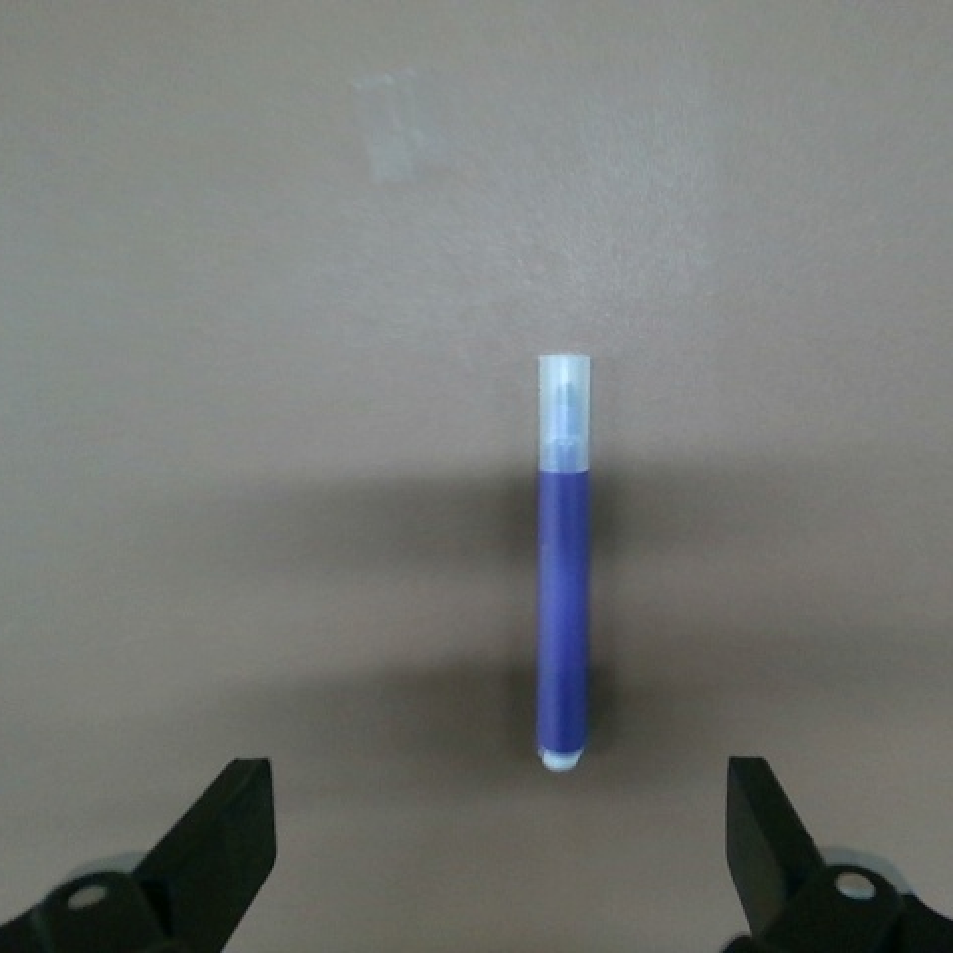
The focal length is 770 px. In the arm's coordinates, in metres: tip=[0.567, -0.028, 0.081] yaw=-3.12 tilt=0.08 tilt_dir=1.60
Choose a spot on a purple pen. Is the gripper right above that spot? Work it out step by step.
Purple pen: at (564, 590)
Going straight down, the gripper lands at: (518, 633)
Error right in the picture: about 0.015 m
Error up in the picture: about 0.016 m
Picture right, in the arm's axes = (cos(yaw), sin(yaw)) = (cos(-3.12), sin(-3.12)) = (-1.000, -0.022)
Picture up, in the arm's axes = (-sin(yaw), cos(yaw)) = (0.022, -1.000)
Move = error right * picture right + error up * picture up = 0.015 * (-1.000, -0.022) + 0.016 * (0.022, -1.000) = (-0.015, -0.016) m
Goal = tip + move = (0.567, -0.028) + (-0.015, -0.016) = (0.552, -0.044) m
Length of the move = sqrt((-0.015)^2 + (-0.016)^2) = 0.022 m
Lined up (within 0.02 m)? 0.022 >= 0.02, so no
